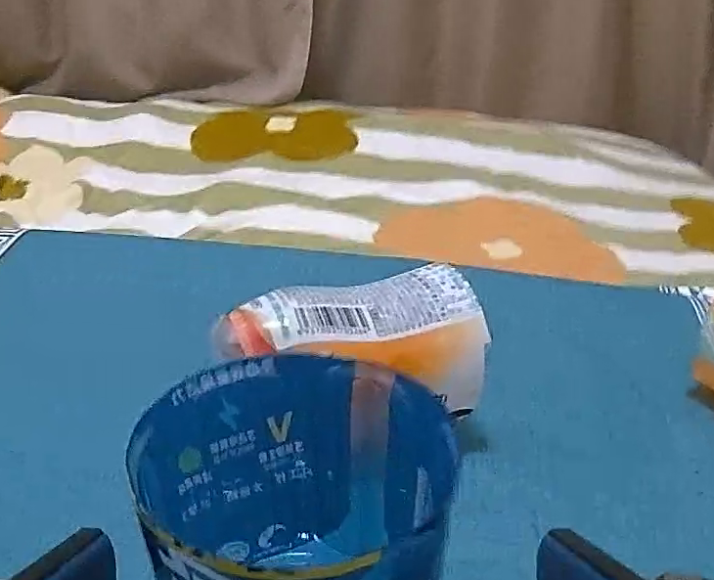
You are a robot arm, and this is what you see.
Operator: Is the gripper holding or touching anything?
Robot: No, the gripper's fingers are apart and don't appear to be holding anything.
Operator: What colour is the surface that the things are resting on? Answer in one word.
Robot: Teal
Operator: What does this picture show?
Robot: A blue see-through cup stands in front of a crumpled white and orange package with a barcode, with a flower-patterned striped fabric and a brown curtain behind them.
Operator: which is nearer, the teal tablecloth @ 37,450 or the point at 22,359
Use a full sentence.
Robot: Of the teal tablecloth @ 37,450 and the point at 22,359, nearest the camera position is the teal tablecloth @ 37,450.
